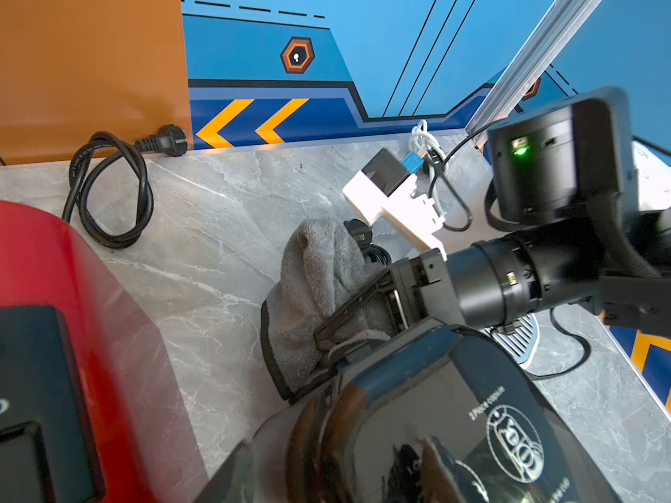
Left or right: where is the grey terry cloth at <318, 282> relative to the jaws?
left
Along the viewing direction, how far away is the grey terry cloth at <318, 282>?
about 22.9 cm
